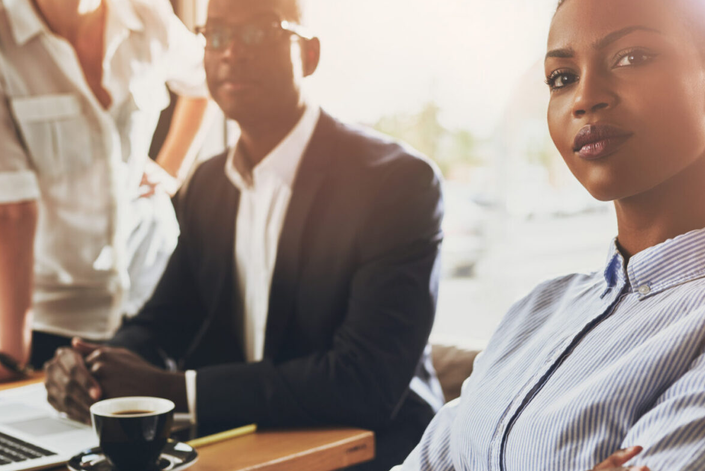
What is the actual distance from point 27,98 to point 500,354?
1525 millimetres

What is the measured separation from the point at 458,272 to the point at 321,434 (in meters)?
1.18

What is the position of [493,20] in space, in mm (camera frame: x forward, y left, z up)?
(2193, -394, 598)

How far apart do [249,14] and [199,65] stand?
519 millimetres

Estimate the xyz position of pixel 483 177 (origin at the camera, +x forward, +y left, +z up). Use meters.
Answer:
(2.32, -0.38, 0.17)

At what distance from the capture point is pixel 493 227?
92.4 inches

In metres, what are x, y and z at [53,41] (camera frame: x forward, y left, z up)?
(2.12, 0.80, 0.52)

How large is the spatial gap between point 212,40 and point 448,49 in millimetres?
740

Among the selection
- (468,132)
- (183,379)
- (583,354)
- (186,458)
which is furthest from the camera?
(468,132)

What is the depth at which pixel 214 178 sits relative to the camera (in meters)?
2.06

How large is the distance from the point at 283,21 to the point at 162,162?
26.2 inches

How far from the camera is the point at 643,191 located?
935 mm

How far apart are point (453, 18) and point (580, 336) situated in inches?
59.0

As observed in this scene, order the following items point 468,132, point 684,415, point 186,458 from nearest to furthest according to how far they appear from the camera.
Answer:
point 684,415 < point 186,458 < point 468,132

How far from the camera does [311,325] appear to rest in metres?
1.73

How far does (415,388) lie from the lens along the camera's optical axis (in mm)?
1674

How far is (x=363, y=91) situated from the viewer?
251 cm

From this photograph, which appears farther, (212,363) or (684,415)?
(212,363)

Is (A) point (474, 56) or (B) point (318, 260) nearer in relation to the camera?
(B) point (318, 260)

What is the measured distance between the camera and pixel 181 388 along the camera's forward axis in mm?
1478

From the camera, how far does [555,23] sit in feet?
3.35

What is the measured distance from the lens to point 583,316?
3.39 feet

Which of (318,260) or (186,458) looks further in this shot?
(318,260)
